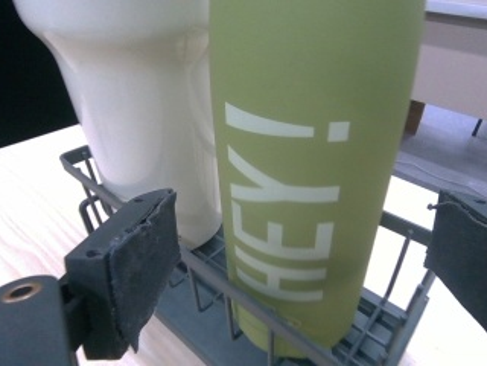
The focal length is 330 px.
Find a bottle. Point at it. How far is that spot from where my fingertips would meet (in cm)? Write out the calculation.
Where the fingertips would meet: pixel (299, 202), depth ≈ 11.2 cm
Bottle: pixel (309, 153), depth ≈ 10.0 cm
Forward = object depth - fingertip depth = 10.0 - 11.2 = -1.2 cm
Right of the fingertips ≈ 0.2 cm
Down from the fingertips ≈ -1.5 cm
Distance = √(forward² + right² + down²) = √((-1.2)² + 0.2² + (-1.5)²) = 1.9 cm
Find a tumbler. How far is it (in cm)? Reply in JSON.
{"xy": [142, 98], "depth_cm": 16.0}
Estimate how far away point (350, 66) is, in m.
0.086
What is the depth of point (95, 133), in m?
0.176
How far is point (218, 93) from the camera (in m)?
0.102
